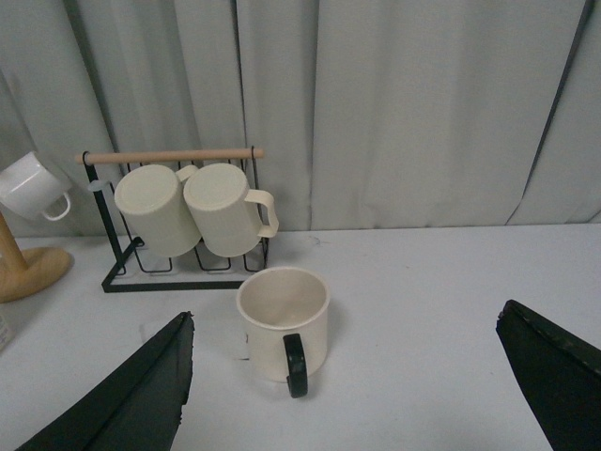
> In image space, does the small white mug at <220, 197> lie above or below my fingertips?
above
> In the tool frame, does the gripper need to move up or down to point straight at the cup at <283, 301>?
down
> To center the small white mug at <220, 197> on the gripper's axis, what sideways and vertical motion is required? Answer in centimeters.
left by 10.0cm; down by 11.1cm
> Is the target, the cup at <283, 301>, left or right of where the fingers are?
left
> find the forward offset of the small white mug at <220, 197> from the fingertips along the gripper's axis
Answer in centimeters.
30.9cm
